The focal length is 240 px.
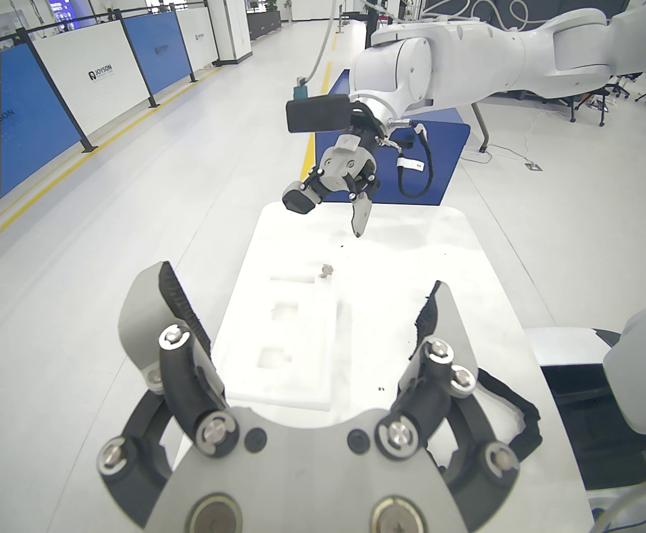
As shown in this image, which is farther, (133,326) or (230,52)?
(230,52)

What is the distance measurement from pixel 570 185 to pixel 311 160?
219.7 cm

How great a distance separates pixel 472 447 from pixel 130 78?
4.581m

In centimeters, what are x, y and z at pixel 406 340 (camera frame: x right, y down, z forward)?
(18.3, 13.2, 45.3)

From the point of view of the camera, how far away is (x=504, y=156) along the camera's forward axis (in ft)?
7.081

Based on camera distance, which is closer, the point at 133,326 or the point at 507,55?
the point at 133,326

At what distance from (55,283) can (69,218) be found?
0.724 m

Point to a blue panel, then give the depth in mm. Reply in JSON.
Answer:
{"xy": [444, 152], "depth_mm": 644}

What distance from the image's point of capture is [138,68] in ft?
10.027

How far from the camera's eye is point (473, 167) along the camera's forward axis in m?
2.037

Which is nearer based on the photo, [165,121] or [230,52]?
[165,121]

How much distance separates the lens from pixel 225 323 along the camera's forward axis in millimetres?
447

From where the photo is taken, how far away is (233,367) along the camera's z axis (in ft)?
1.305

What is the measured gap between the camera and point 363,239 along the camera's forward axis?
641mm

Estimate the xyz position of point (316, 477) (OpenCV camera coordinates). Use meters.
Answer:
(0.002, 0.047, 0.052)

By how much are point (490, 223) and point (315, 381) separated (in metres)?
1.784

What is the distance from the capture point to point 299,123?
25.4 centimetres

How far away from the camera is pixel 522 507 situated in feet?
0.924
